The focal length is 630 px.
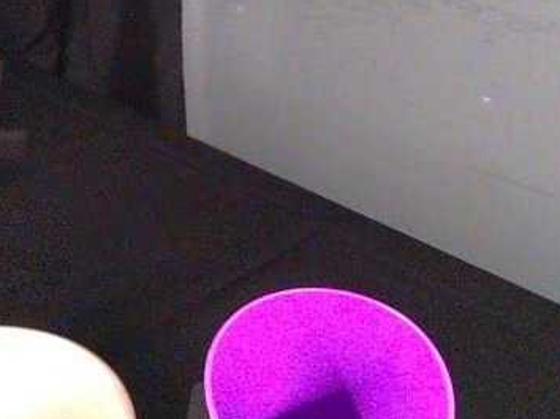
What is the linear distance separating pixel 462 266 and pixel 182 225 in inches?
8.65

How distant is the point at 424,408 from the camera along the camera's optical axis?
0.15 metres

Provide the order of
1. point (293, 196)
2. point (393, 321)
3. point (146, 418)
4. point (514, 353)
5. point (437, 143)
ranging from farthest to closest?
1. point (437, 143)
2. point (293, 196)
3. point (514, 353)
4. point (146, 418)
5. point (393, 321)

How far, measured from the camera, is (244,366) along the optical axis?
0.16 m

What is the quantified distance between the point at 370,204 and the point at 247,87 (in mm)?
268

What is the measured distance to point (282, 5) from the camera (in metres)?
0.87

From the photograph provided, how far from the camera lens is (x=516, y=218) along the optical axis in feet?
2.52

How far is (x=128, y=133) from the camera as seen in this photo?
638mm

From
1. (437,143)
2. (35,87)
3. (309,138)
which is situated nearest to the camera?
(35,87)

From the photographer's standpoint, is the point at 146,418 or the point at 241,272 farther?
the point at 241,272

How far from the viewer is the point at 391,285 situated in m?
0.45

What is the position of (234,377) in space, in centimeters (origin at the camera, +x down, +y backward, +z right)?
(4.2, -15.9, -1.1)

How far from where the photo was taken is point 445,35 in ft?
2.43

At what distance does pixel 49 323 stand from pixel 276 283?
152mm

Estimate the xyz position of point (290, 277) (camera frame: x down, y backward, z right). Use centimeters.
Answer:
(4.9, -45.4, 0.7)

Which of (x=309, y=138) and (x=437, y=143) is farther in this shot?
(x=309, y=138)

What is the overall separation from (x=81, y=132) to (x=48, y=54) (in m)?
0.32

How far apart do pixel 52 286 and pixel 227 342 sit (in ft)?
0.99

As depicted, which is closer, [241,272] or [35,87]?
[241,272]

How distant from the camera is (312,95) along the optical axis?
0.89 m

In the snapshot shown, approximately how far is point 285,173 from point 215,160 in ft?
1.27

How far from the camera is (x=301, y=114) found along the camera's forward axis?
0.92 meters

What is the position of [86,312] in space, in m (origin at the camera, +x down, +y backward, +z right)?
(0.066, -0.401, -0.124)
